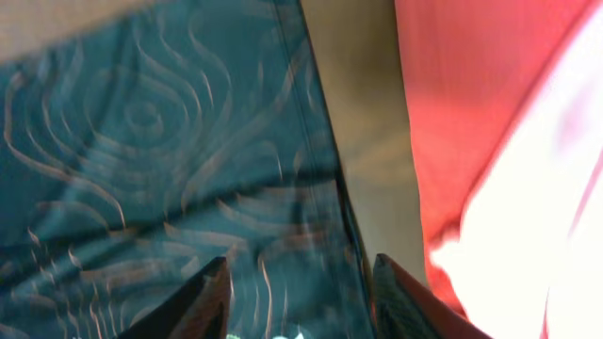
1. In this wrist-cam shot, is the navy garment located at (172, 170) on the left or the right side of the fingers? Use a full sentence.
To center on the navy garment located at (172, 170), the arm must translate left.
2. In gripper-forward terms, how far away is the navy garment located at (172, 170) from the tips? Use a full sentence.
For the fingertips to be even with the navy garment located at (172, 170), the arm must advance 14.0 centimeters.
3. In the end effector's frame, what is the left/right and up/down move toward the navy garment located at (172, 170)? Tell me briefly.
Go 9.7 centimeters left and 2.8 centimeters down.
